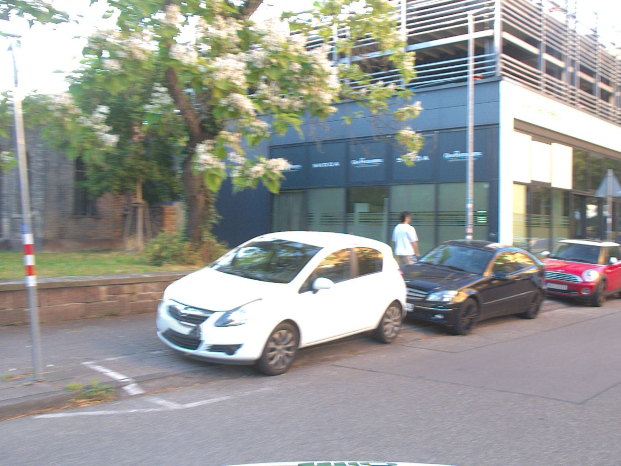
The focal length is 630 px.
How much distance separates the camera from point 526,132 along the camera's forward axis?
776 inches

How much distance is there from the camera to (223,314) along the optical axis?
692 centimetres

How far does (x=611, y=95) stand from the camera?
87.0 feet

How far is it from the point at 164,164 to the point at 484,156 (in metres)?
11.9

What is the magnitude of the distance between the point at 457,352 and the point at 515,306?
3752mm

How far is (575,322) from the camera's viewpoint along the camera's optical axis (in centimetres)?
1172

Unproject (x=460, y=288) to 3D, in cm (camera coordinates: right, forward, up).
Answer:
(249, 1035, -88)

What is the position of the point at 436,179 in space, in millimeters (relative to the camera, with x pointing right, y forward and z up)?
(3969, 19736, 1605)

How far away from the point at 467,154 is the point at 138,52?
557 inches

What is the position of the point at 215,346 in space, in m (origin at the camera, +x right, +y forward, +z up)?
(-1.04, 6.93, -1.19)

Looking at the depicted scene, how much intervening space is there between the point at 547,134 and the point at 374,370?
15994mm

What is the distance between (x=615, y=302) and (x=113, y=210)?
63.9 ft

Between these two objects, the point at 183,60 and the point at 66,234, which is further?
the point at 66,234

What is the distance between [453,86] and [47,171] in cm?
1534

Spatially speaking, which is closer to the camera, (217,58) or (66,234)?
(217,58)

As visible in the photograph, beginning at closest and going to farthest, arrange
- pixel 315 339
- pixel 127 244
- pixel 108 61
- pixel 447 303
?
pixel 108 61
pixel 315 339
pixel 447 303
pixel 127 244

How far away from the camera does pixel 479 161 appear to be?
62.0 ft

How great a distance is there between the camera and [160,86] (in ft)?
26.9

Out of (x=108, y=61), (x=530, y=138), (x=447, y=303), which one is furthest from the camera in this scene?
(x=530, y=138)

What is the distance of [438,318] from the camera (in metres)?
10.2

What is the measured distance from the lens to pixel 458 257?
38.1 feet

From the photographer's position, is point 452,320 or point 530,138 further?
point 530,138

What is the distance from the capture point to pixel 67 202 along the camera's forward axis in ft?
81.1
